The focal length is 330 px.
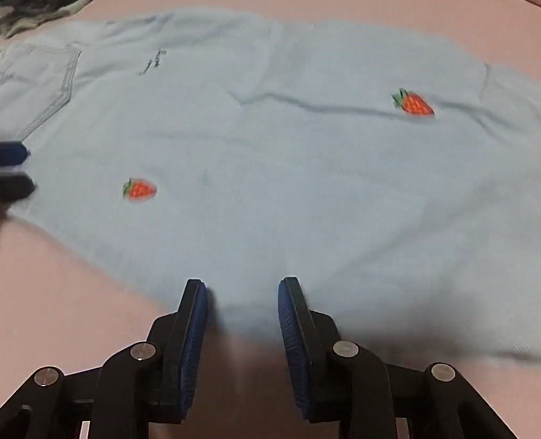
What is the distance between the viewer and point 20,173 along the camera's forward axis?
15.8 centimetres

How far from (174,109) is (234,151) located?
2.34 inches

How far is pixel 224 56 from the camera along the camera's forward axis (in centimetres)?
20.6

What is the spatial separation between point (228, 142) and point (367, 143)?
0.233 feet

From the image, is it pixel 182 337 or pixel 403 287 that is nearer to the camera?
pixel 182 337

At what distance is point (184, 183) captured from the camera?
157 millimetres

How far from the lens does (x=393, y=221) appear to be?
0.436 feet

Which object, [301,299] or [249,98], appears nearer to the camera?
[301,299]

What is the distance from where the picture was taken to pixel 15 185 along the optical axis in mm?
151

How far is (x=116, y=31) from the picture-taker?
0.25 m

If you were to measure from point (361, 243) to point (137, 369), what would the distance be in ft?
0.31

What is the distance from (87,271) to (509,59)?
0.31m

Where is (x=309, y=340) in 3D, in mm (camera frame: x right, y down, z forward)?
(11, 32, 85)

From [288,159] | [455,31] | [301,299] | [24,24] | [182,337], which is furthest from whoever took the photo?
[24,24]

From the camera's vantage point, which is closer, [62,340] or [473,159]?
[62,340]

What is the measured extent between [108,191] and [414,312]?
0.16 metres

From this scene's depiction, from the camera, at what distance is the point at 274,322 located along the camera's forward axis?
0.12 meters

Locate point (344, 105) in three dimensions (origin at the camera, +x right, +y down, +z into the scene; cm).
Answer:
(4.2, -6.2, 17.2)

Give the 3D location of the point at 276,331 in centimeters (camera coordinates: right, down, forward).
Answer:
(0.3, 4.0, 11.4)

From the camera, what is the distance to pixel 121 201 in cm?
15.6

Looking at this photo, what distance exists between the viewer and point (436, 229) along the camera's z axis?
0.422 feet

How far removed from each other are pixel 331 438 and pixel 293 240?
79 mm

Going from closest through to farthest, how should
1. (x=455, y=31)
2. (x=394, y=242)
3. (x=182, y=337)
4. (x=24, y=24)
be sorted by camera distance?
(x=182, y=337)
(x=394, y=242)
(x=455, y=31)
(x=24, y=24)
